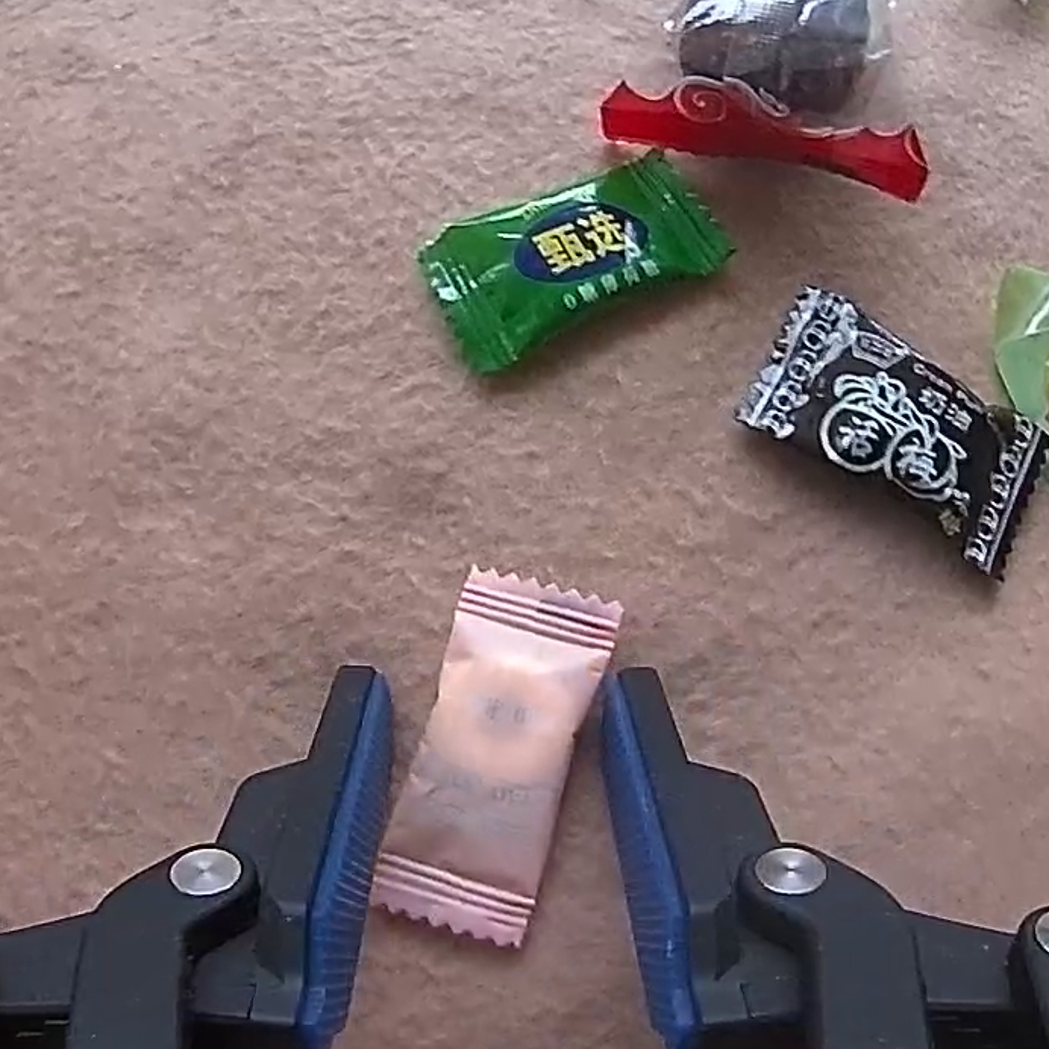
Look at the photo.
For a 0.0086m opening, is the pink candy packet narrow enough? No.
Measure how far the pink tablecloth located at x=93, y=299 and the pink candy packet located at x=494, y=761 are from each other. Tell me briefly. Best guess: 0.093m.
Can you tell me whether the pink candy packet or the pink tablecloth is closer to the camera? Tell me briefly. Closer: the pink candy packet
